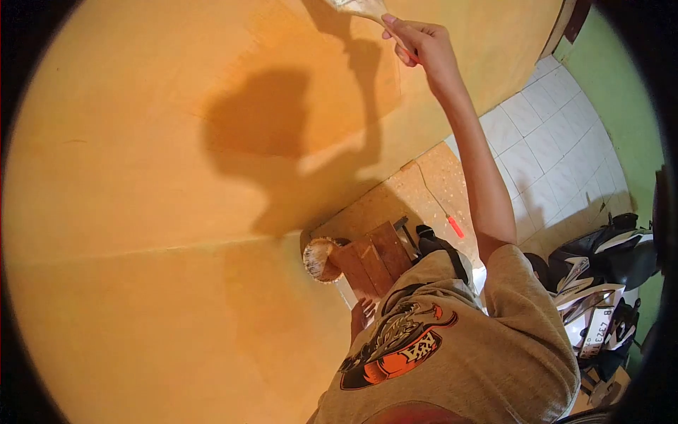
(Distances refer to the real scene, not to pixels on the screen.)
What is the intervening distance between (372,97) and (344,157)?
335mm

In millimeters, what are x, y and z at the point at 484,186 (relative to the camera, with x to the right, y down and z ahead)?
(201, -46, 248)

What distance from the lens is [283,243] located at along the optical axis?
134.6 cm

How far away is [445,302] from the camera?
31.6 cm

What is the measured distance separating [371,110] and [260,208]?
1.955ft

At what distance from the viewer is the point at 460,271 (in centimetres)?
44.2

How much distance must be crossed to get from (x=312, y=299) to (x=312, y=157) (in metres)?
0.794

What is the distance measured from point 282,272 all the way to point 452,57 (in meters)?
1.120

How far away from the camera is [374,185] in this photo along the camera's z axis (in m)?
1.438

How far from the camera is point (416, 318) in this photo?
1.112 feet

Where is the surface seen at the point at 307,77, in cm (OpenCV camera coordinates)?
(-6.5, -29.6, 37.9)

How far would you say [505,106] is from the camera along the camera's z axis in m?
1.051

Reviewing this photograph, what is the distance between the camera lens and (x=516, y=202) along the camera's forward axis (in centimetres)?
107.6

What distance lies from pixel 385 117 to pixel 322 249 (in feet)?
3.391

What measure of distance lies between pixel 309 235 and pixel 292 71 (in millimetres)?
1429

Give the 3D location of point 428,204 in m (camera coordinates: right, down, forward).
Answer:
(0.579, -0.099, 1.322)

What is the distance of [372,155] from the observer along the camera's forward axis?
1.008 m

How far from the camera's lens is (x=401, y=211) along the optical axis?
1406 mm
